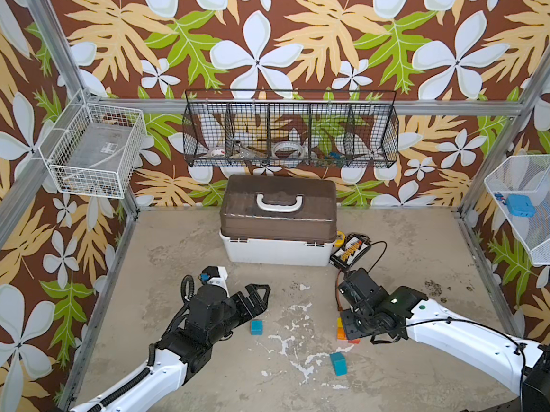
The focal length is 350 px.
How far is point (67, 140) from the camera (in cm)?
83.5
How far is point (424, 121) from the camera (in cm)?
100.7
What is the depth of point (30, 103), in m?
0.753
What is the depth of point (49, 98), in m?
0.818
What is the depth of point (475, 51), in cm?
85.3
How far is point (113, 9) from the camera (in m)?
0.784
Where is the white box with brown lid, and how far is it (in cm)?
(264, 219), 90.8 cm
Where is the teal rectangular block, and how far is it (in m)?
(339, 363), 0.883 m
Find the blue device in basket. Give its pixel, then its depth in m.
(519, 205), 0.874 m
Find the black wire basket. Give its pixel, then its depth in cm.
(229, 127), 98.0 cm
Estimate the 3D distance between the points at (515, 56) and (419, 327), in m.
0.772
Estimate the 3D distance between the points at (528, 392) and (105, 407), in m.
0.540
